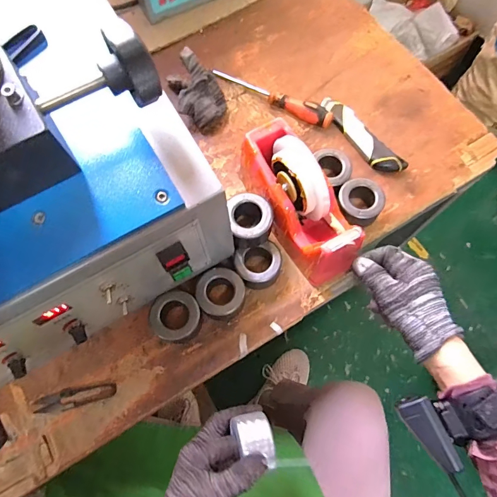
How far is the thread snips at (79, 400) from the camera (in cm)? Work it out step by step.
Edges: (32, 409), (116, 385)
Actual size parallel to the image plane ≈ 10.7 cm
Apparent size = √((116 − 32)² + (409 − 385)²) = 87 px
Focal length ≈ 370 px
Distance = focal length × actual size ÷ apparent size = 370 × 10.7 ÷ 87 = 45.5 cm
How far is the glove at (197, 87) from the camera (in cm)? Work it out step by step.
Edges: (179, 56), (227, 110)
Actual size parallel to the image plane ≈ 11.1 cm
Apparent size = √((227 − 179)² + (110 − 56)²) = 72 px
Distance = focal length × actual size ÷ apparent size = 370 × 11.1 ÷ 72 = 57.0 cm
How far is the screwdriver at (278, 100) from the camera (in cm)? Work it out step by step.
Edges: (212, 73), (332, 121)
Actual size parallel to the image plane ≈ 20.6 cm
Apparent size = √((332 − 212)² + (121 − 73)²) = 129 px
Distance = focal length × actual size ÷ apparent size = 370 × 20.6 ÷ 129 = 59.1 cm
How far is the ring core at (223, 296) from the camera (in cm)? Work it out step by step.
Edges: (220, 267), (220, 319)
Actual size parallel to the image plane ≈ 6.8 cm
Apparent size = 319 − 267 = 52 px
Distance = focal length × actual size ÷ apparent size = 370 × 6.8 ÷ 52 = 48.4 cm
